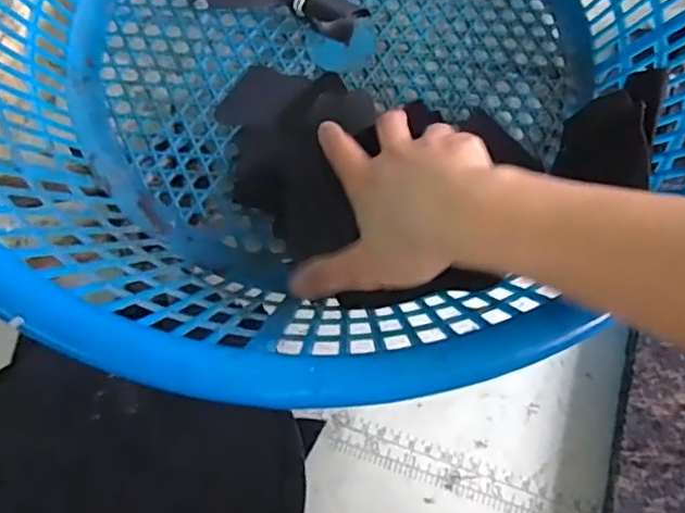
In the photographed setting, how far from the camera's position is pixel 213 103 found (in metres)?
0.462

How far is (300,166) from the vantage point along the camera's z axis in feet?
1.395

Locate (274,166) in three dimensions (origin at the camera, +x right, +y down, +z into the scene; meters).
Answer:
(-0.046, -0.063, 0.427)

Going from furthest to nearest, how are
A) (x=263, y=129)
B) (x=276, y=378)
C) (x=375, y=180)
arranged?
(x=263, y=129) → (x=375, y=180) → (x=276, y=378)

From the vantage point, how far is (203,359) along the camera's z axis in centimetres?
29.0

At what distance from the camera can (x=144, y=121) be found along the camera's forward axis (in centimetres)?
45.8

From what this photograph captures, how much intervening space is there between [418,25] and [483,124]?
0.102 meters

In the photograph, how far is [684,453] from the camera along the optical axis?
0.353 meters

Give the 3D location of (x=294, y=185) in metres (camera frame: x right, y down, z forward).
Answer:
(-0.032, -0.049, 0.418)

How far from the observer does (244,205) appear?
1.426ft

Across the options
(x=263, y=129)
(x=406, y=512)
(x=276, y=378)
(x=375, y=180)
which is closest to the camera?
(x=276, y=378)

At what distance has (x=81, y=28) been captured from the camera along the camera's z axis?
468 millimetres

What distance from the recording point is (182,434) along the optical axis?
14.98 inches

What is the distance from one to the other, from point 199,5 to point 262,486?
35.1 cm

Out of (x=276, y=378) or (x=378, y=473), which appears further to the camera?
(x=378, y=473)

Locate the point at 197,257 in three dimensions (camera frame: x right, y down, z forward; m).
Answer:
(-0.094, -0.002, 0.422)

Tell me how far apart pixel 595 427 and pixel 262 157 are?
0.278m

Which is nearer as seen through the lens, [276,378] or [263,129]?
[276,378]

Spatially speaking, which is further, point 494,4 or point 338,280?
point 494,4

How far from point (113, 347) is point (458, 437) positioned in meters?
0.212

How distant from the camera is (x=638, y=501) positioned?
0.347 metres

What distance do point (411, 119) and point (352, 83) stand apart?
0.053m
